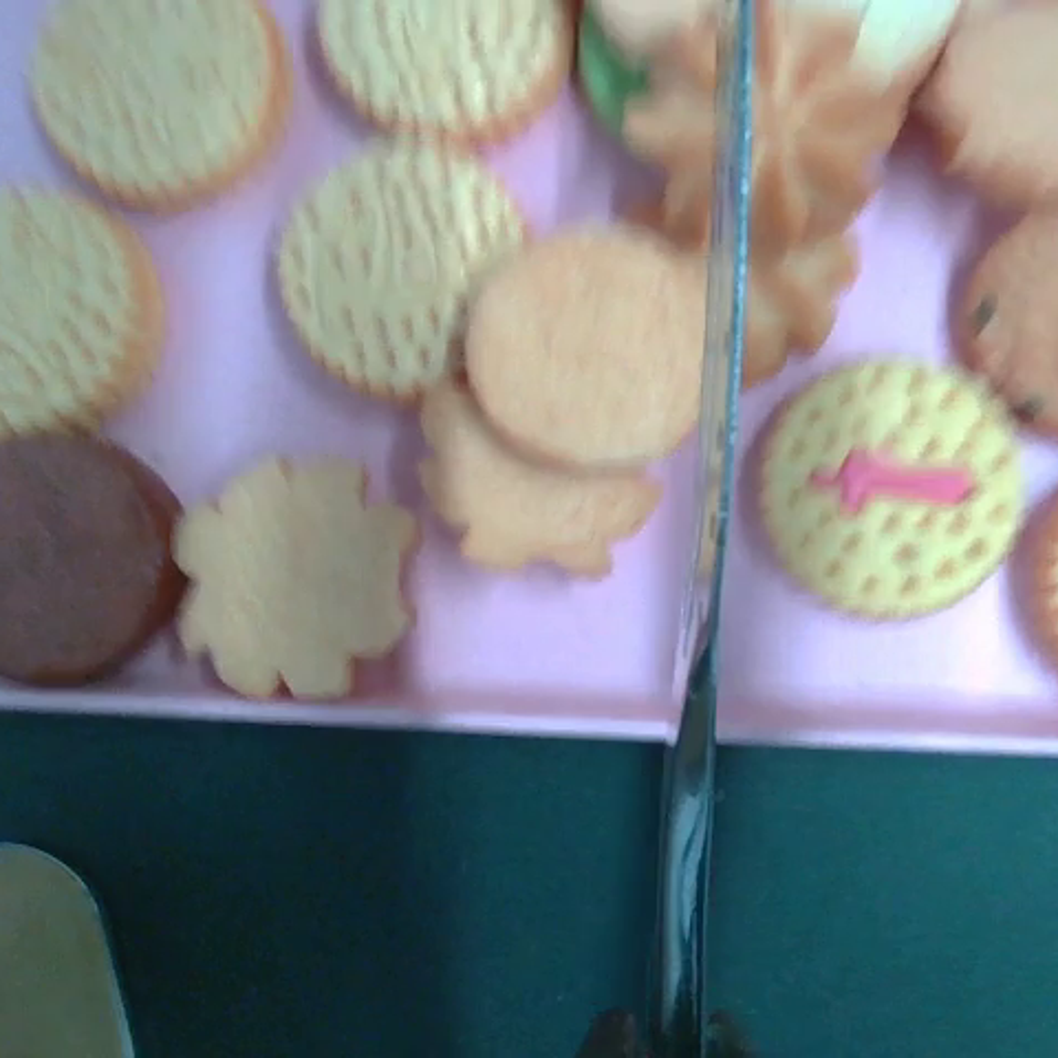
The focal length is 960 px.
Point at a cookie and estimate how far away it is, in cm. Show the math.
Location: (23, 325)
Opposite edges: (26, 190), (26, 433)
Size in pixels = 433 − 190 = 243 px
Physical size ≈ 4.4 cm
Depth = focal length × physical size / size in pixels = 960 × 4.4 / 243 = 17.4 cm
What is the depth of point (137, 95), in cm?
17.3
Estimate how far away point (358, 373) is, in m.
0.17
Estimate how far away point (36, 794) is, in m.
0.18
